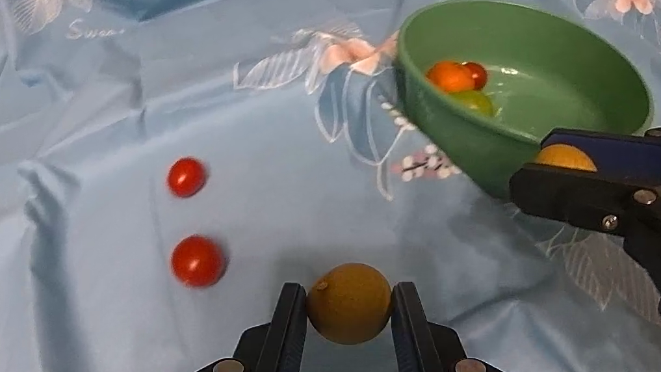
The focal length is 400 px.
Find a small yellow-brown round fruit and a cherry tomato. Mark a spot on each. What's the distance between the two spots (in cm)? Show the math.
Small yellow-brown round fruit: pixel (348, 304), depth ≈ 10.8 cm
Cherry tomato: pixel (196, 260), depth ≈ 21.1 cm
Difference in the image plane ≈ 8.7 cm
Depth difference = 21.1 - 10.8 = 10.3 cm
Distance = √(difference in the image plane² + depth difference²) = √(8.7² + 10.3²) = 13.5 cm
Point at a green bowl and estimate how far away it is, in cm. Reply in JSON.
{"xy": [554, 75], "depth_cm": 34.3}
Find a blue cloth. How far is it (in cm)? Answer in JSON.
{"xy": [19, 286], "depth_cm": 18.8}
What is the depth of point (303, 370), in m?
0.193
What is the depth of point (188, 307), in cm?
21.6
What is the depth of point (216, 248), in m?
0.222
